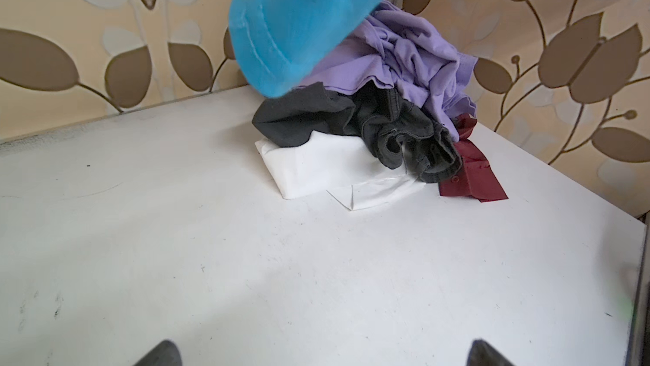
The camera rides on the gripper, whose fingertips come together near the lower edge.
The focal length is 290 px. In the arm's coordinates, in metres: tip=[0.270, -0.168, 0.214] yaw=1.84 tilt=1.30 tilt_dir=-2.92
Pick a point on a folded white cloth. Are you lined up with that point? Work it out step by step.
Folded white cloth: at (315, 167)
Where the gripper would land if lowered straight down: below the picture
Error right in the picture ≈ 0.018 m
Error up in the picture ≈ 0.293 m
Picture right, in the arm's axes = (cos(yaw), sin(yaw)) = (cos(1.84), sin(1.84)) = (-0.266, 0.964)
Picture up, in the arm's axes = (-sin(yaw), cos(yaw)) = (-0.964, -0.266)
Move = error right × picture right + error up × picture up = 0.018 × (-0.266, 0.964) + 0.293 × (-0.964, -0.266) = (-0.287, -0.061) m
Goal = tip + move = (0.270, -0.168) + (-0.287, -0.061) = (-0.017, -0.229) m
Length of the move = √((-0.287)² + (-0.061)²) = 0.293 m
Lined up (within 0.02 m)? 0.293 ≥ 0.02, so no
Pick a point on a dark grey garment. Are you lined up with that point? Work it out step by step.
Dark grey garment: at (387, 130)
Where the gripper would land if lowered straight down: below the picture
Error right in the picture ≈ 0.114 m
Error up in the picture ≈ 0.324 m
Picture right, in the arm's axes = (cos(yaw), sin(yaw)) = (cos(1.84), sin(1.84)) = (-0.266, 0.964)
Picture up, in the arm's axes = (-sin(yaw), cos(yaw)) = (-0.964, -0.266)
Move = error right × picture right + error up × picture up = 0.114 × (-0.266, 0.964) + 0.324 × (-0.964, -0.266) = (-0.343, 0.024) m
Goal = tip + move = (0.270, -0.168) + (-0.343, 0.024) = (-0.073, -0.144) m
Length of the move = √((-0.343)² + 0.024²) = 0.344 m
Lined up (within 0.02 m)? 0.344 ≥ 0.02, so no
